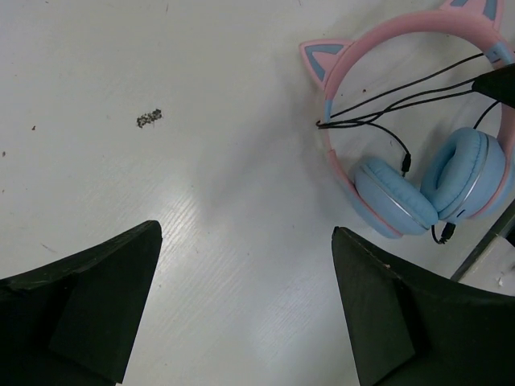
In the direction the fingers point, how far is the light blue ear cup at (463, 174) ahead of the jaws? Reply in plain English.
Estimated 11.2 centimeters.
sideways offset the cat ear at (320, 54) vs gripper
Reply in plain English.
Probably 7.0 centimeters right.
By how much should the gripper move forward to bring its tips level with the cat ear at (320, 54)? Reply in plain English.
Around 24.4 centimeters forward.
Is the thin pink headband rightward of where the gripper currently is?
Yes.
